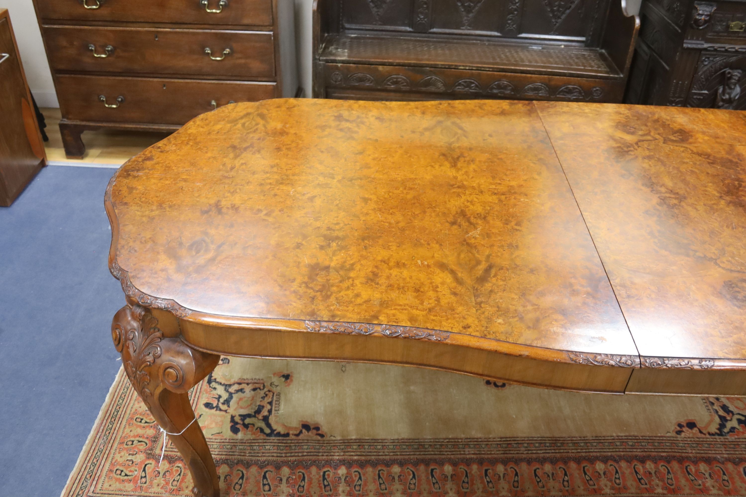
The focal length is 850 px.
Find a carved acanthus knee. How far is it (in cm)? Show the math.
Position in the image: (156, 354)
Edge pixels: (113, 319), (193, 385)
Size in the image = √((193 - 113)² + (385 - 319)²) = 104 px
Real size ≈ 19.8 cm
Distance from the camera = focal length × real size / size in the image = 850 × 19.8 / 104 = 161.8 cm
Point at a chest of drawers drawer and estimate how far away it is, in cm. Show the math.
Position in the image: (162, 51)
Edge pixels: (48, 46), (274, 55)
Size in the image = √((274 - 48)² + (55 - 46)²) = 226 px
Real size ≈ 76.0 cm
Distance from the camera = focal length × real size / size in the image = 850 × 76.0 / 226 = 285.8 cm
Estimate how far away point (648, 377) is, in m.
1.544
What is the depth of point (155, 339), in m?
1.614
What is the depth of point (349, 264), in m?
1.630
